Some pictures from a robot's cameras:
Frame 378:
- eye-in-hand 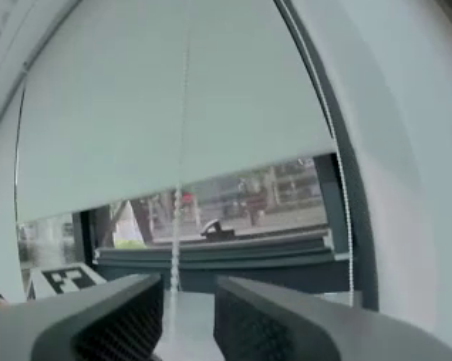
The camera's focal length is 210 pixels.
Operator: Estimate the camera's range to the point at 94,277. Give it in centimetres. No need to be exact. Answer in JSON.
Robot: {"result_cm": 20}
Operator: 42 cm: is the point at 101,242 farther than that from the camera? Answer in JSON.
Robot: {"result": true}
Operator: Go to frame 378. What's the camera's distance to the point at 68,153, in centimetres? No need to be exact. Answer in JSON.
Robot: {"result_cm": 73}
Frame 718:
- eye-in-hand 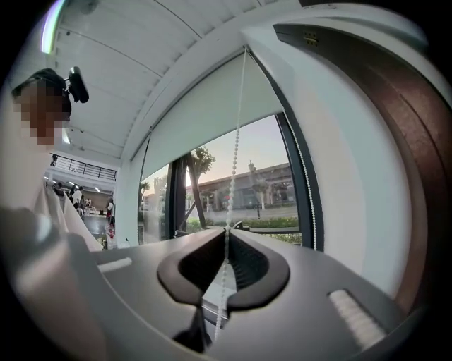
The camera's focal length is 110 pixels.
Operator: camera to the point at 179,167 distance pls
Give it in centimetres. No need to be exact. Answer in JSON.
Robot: {"result_cm": 81}
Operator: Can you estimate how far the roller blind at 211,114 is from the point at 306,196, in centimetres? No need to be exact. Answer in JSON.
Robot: {"result_cm": 69}
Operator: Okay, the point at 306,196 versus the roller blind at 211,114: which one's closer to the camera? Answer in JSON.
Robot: {"result": "point at 306,196"}
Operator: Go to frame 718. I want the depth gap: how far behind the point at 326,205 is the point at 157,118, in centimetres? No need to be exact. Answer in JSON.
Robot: {"result_cm": 103}
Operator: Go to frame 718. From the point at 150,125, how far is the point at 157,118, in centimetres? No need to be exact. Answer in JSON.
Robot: {"result_cm": 22}
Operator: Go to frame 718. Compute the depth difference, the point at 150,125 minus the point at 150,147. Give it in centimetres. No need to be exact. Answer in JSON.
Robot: {"result_cm": 19}
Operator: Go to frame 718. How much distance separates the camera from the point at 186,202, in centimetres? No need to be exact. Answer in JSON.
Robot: {"result_cm": 72}
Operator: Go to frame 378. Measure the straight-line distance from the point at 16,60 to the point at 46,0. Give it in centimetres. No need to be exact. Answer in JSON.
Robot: {"result_cm": 65}
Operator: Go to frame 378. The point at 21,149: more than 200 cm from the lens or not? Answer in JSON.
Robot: {"result": false}
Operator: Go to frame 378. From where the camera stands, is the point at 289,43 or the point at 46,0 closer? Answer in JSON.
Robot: {"result": "point at 289,43"}
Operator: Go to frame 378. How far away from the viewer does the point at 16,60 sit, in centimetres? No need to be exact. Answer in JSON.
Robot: {"result_cm": 107}
